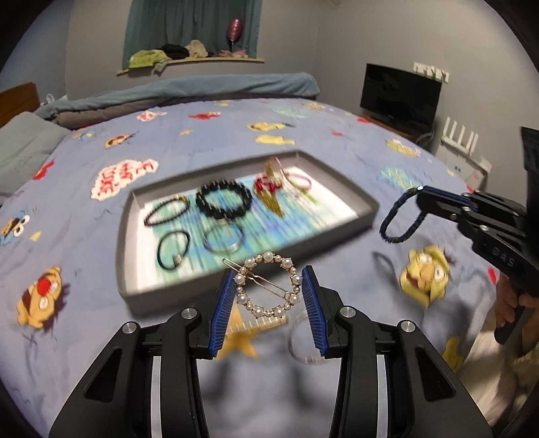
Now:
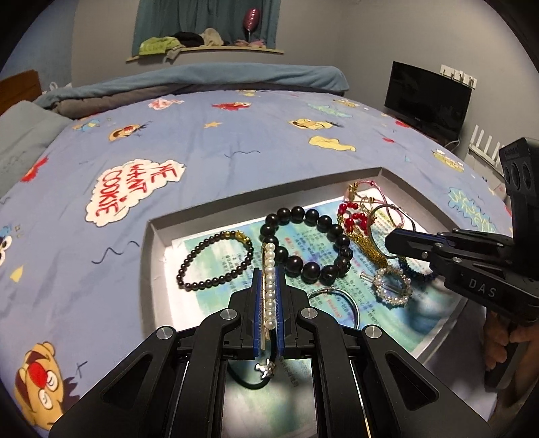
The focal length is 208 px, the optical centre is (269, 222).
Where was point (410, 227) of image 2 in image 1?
[318, 191]
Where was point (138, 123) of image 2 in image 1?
[128, 133]
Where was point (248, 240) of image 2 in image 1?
[188, 200]
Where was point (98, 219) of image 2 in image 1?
[99, 196]
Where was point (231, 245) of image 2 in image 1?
[178, 204]
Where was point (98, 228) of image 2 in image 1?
[99, 201]
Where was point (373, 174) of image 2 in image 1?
[291, 156]
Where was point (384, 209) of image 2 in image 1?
[295, 179]
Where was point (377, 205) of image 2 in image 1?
[290, 177]
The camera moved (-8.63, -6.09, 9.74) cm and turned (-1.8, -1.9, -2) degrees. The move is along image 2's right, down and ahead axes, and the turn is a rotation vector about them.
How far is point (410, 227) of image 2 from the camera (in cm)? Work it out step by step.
Same point in image 1: (318, 191)
Lens distortion: too large to triangulate
Estimated depth ≈ 20.8 cm
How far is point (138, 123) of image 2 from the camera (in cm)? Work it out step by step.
Same point in image 1: (128, 133)
Lens distortion: too large to triangulate
Estimated depth ≈ 45.1 cm
